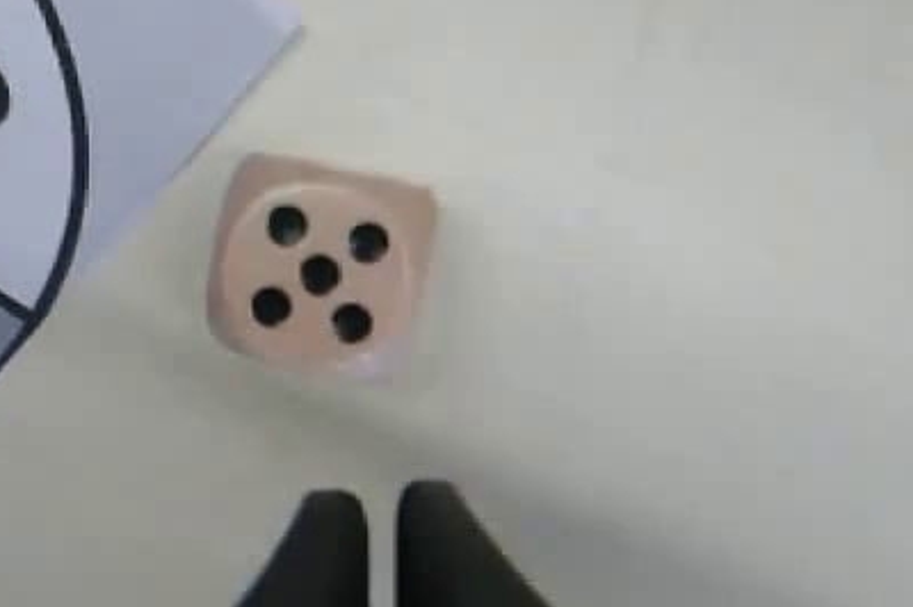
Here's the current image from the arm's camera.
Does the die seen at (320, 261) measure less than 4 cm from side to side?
Yep.
